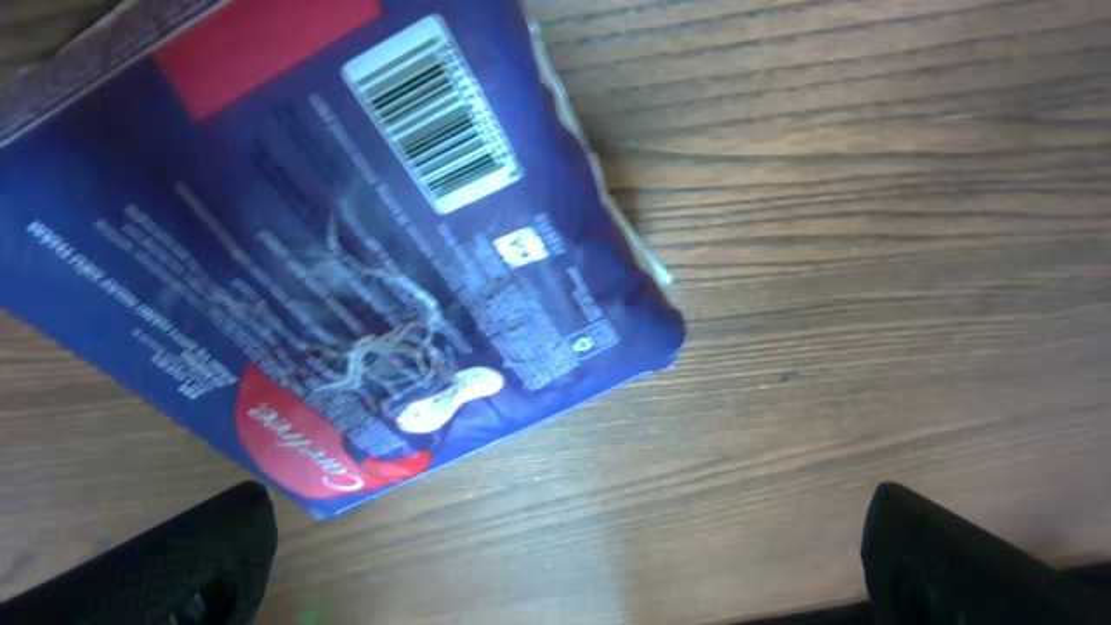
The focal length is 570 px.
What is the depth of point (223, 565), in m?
0.080
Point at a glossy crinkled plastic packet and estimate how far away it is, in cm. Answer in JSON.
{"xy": [318, 240], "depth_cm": 11.0}
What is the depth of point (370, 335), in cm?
12.7
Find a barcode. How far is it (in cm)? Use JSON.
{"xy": [410, 78], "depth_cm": 9.6}
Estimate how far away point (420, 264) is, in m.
0.118
